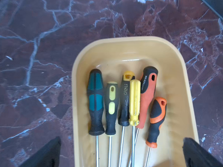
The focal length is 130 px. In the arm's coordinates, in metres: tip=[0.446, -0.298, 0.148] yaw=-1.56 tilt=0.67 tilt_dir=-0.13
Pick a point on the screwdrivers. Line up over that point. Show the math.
Screwdrivers: pixel (124, 110)
Spot straight below the gripper: (113, 120)
Gap right in the image ≈ 0.019 m
Gap up in the image ≈ 0.015 m
Image right, in the arm's axes = (cos(yaw), sin(yaw)) = (cos(-1.56), sin(-1.56)) = (0.011, -1.000)
Image up, in the arm's axes = (-sin(yaw), cos(yaw)) = (1.000, 0.011)
Move = gap right · image right + gap up · image up = 0.019 · (0.011, -1.000) + 0.015 · (1.000, 0.011) = (0.015, -0.019) m
New position = tip + move = (0.446, -0.298) + (0.015, -0.019) = (0.461, -0.317) m
Distance to move = √(0.015² + (-0.019)²) = 0.024 m
Lined up before the move (within 0.02 m)? 0.024 ≥ 0.02, so no
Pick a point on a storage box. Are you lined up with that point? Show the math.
Storage box: pixel (183, 98)
Spot straight below the gripper: (113, 120)
Gap right in the image ≈ 0.104 m
Gap up in the image ≈ 0.033 m
Image right, in the arm's axes = (cos(yaw), sin(yaw)) = (cos(-1.56), sin(-1.56)) = (0.011, -1.000)
Image up, in the arm's axes = (-sin(yaw), cos(yaw)) = (1.000, 0.011)
Move = gap right · image right + gap up · image up = 0.104 · (0.011, -1.000) + 0.033 · (1.000, 0.011) = (0.034, -0.104) m
New position = tip + move = (0.446, -0.298) + (0.034, -0.104) = (0.480, -0.402) m
Distance to move = √(0.034² + (-0.104)²) = 0.109 m
Lined up (within 0.02 m)? 0.109 ≥ 0.02, so no
